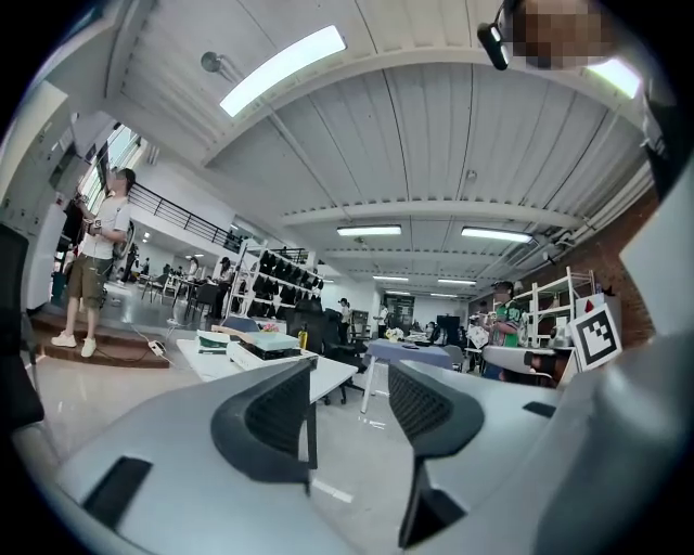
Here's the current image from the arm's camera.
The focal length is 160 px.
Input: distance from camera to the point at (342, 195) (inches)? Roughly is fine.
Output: Roughly 101 in.
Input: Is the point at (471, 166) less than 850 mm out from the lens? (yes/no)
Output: no
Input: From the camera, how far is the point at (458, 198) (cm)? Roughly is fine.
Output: It's 204 cm away.
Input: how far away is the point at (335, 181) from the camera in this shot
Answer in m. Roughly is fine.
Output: The depth is 2.26 m.
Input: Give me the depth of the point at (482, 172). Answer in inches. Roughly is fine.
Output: Its depth is about 58 in.
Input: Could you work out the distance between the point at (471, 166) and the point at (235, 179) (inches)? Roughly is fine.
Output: Best guess: 142 in.
